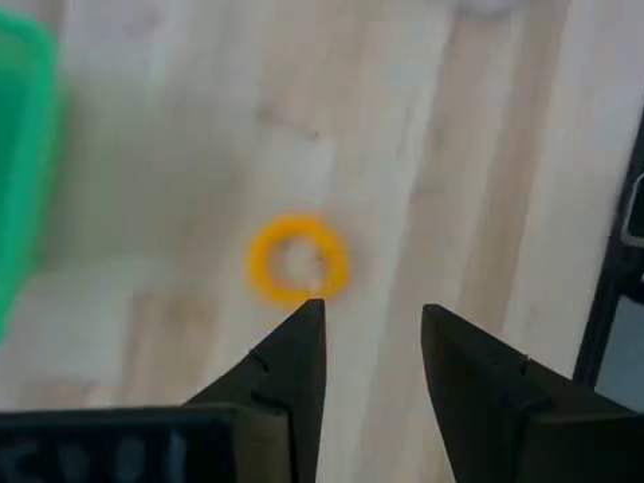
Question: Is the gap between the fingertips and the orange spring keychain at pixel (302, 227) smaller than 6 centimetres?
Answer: no

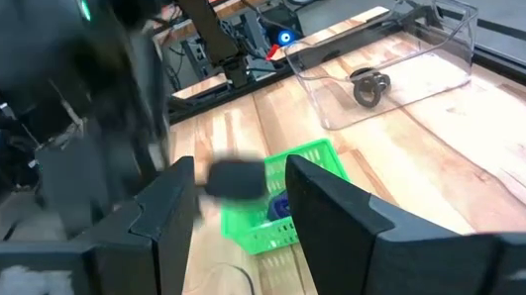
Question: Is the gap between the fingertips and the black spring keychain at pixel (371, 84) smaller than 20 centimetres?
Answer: no

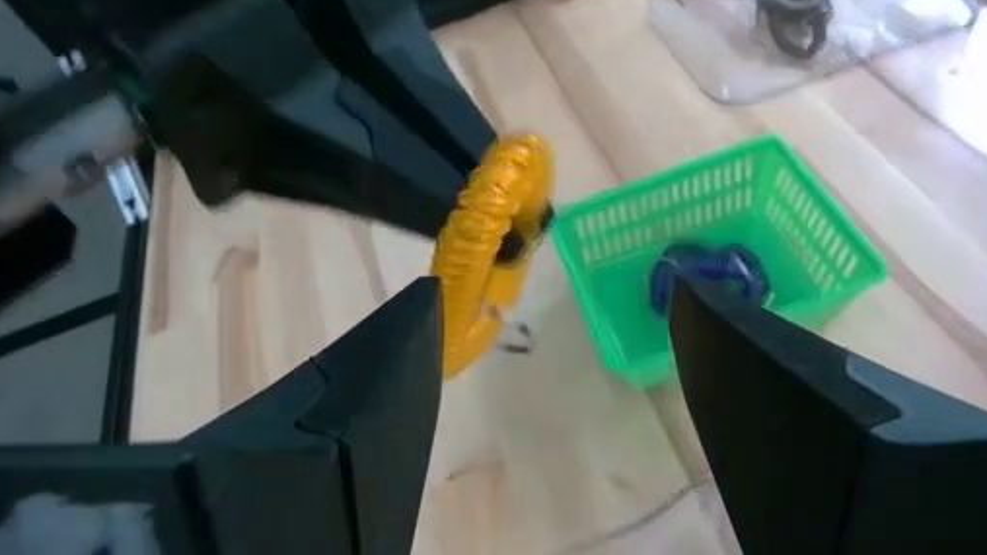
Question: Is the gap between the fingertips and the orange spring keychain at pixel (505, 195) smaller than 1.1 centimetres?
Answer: no

